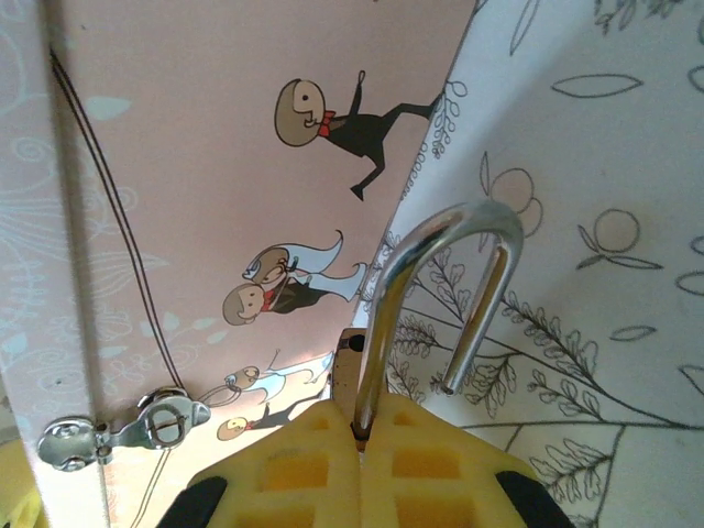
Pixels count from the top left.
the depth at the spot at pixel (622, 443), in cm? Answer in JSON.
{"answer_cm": 6.8}

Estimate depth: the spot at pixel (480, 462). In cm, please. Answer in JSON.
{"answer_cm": 6.5}

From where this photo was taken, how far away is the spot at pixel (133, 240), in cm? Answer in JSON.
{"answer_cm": 7.8}

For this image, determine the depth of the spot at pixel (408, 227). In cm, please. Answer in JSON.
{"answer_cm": 10.8}

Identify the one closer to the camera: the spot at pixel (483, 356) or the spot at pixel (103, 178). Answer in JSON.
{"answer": "spot at pixel (103, 178)"}

